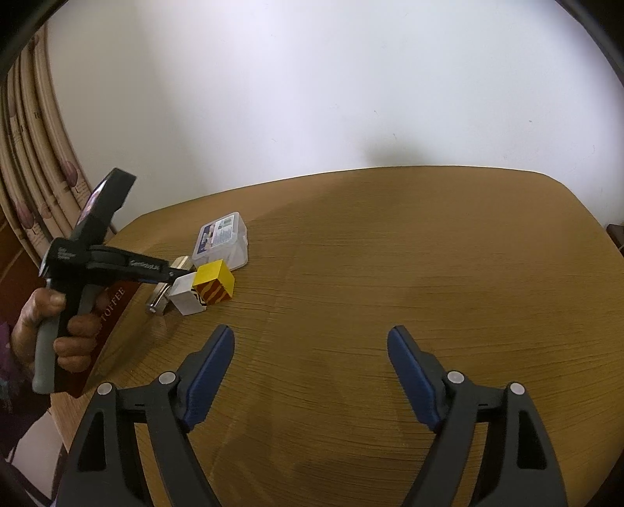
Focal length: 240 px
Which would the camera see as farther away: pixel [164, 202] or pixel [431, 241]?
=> pixel [164, 202]
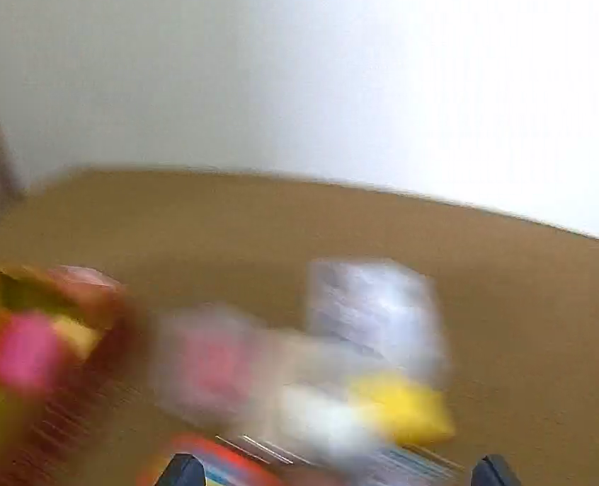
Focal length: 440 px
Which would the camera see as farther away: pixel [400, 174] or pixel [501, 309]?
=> pixel [400, 174]
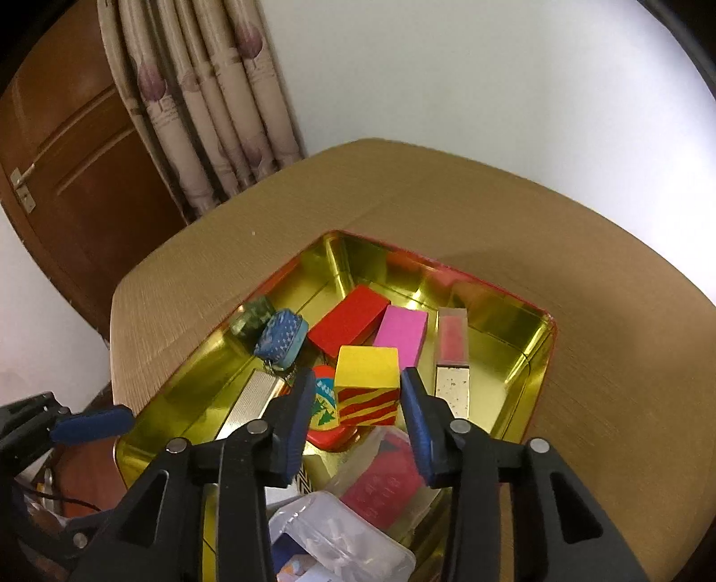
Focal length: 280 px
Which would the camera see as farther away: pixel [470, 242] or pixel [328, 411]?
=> pixel [470, 242]
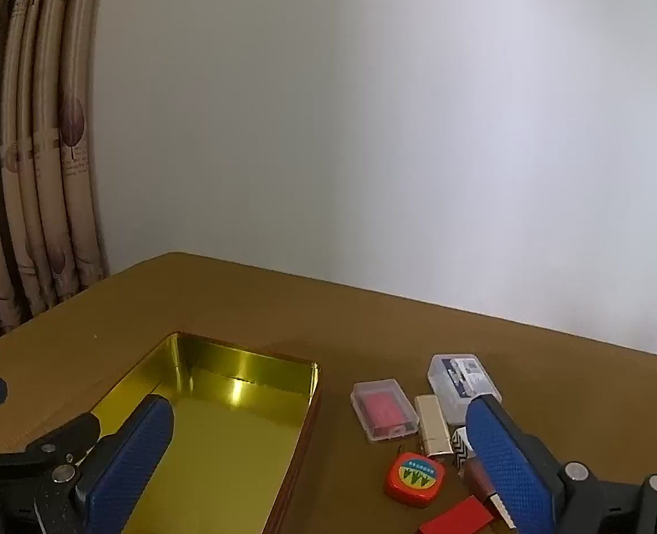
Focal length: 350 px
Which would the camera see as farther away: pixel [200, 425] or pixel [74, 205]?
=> pixel [74, 205]
